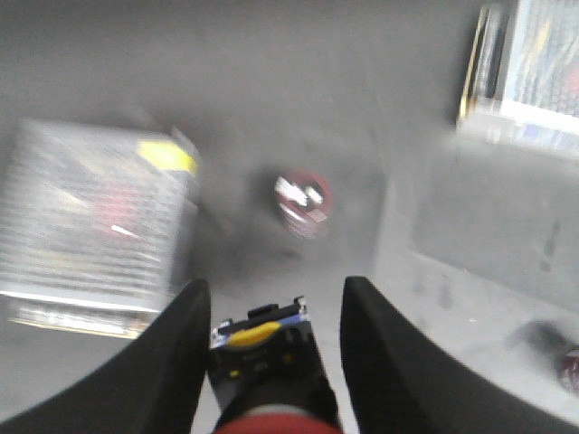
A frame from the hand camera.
Q1. Which is closer to where the photo was taken from, point (383, 394) or point (574, 146)?
A1. point (383, 394)

Q2. Camera-to-point (441, 351) range?
A2. 0.082 meters

Q3. How far does the camera sit from point (61, 376)?
A3. 0.300 meters

Q4. Checking: how far is point (383, 394) from point (61, 376)?
A4. 0.283 meters

Q5. Depth reading at point (383, 338)?
A5. 0.087 meters

